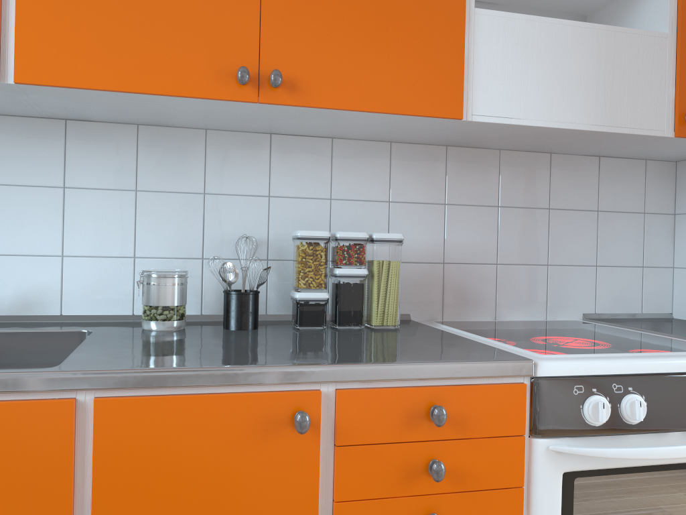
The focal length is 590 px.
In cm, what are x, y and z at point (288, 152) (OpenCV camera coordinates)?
(-11, -29, 176)

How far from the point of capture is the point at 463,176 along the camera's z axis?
1892mm

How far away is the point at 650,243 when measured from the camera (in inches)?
81.2

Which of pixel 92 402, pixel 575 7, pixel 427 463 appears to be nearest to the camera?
pixel 92 402

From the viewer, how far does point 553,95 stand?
1572 mm

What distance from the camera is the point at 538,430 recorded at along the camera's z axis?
1206 millimetres

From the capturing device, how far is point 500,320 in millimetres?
1878

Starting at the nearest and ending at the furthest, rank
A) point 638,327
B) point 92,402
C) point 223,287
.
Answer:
point 92,402, point 223,287, point 638,327

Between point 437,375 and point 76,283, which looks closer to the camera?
point 437,375

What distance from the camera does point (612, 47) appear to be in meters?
1.61

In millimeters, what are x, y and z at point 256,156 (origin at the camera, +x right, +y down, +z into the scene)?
(-202, -275, 1735)

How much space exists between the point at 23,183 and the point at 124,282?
373 mm

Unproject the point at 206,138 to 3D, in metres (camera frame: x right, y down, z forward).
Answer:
(-0.34, -0.32, 1.70)

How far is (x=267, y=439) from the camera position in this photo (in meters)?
1.07

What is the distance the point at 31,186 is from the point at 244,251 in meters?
0.60

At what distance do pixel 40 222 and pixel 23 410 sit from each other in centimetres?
76

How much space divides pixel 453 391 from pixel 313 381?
0.28 m

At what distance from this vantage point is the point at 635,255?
6.72 feet

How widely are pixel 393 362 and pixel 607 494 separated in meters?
0.56

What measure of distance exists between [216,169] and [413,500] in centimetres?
103

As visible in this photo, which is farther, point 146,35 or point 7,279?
point 7,279

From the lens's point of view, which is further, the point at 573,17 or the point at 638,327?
the point at 573,17

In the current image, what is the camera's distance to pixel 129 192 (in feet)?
5.42
